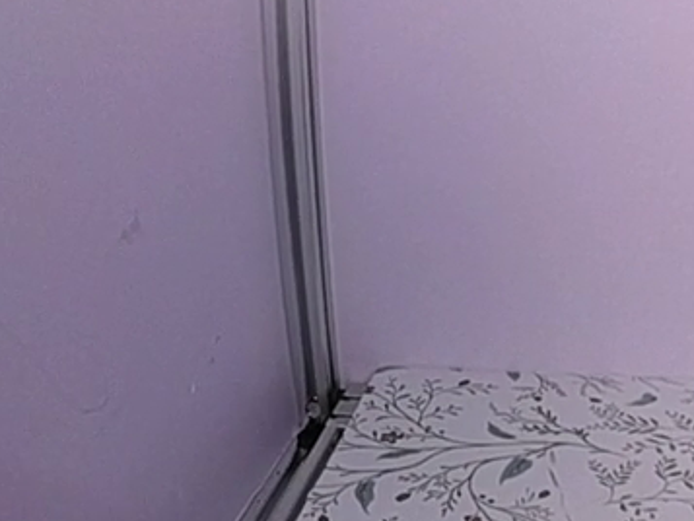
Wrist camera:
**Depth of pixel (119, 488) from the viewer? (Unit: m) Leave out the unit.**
0.307

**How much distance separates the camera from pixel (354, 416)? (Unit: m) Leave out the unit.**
0.468

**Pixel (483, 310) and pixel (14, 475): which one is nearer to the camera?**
pixel (14, 475)

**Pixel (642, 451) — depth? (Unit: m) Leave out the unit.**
0.387

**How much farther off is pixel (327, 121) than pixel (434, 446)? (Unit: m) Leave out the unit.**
0.077

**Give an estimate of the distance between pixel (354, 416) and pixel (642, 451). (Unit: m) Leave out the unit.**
0.204

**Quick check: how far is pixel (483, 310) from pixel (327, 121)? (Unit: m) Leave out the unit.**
0.189

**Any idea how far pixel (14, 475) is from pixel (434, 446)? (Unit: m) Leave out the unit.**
0.271

